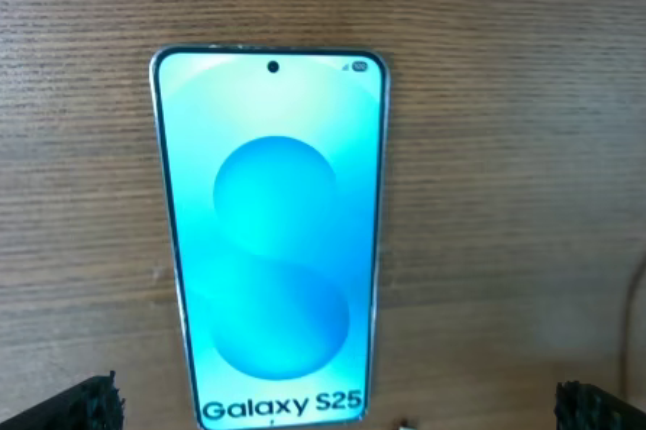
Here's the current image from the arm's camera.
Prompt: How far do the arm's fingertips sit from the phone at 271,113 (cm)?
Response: 9.1cm

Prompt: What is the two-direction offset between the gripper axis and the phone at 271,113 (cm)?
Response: left: 2.3cm / up: 4.3cm

